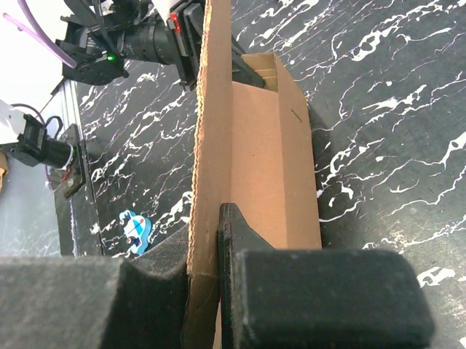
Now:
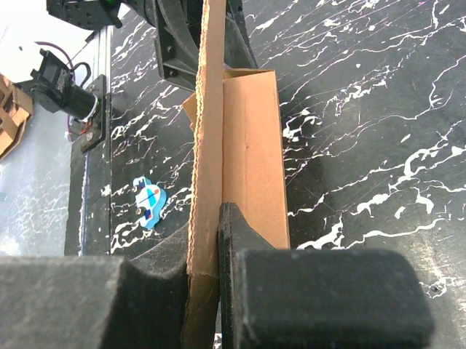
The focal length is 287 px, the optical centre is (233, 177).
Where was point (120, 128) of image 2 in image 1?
[99, 170]
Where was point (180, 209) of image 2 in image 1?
[165, 232]
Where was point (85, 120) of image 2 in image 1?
[64, 168]
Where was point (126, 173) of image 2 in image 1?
[111, 210]
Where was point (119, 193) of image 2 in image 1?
[108, 228]
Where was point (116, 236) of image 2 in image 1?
hidden
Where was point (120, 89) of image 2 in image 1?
[93, 135]
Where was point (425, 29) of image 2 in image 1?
[329, 60]
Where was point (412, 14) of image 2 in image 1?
[318, 49]
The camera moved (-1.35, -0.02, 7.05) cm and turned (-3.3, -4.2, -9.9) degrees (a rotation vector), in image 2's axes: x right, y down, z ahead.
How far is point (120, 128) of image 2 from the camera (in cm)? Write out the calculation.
In image 1: (99, 170)
Lens distortion: small
Without the rotation = (99, 170) rotated by (3.3, 4.2, 9.9) degrees = (128, 133)
Parallax in x = 128 - 120 = 8 px, too small to triangulate
Estimated depth ~ 53.9 cm
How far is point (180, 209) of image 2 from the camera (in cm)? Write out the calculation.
In image 1: (165, 232)
Lens distortion: small
Without the rotation = (165, 232) rotated by (3.3, 4.2, 9.9) degrees = (180, 204)
Parallax in y = 204 - 209 = -5 px, too small to triangulate
Estimated depth ~ 38.2 cm
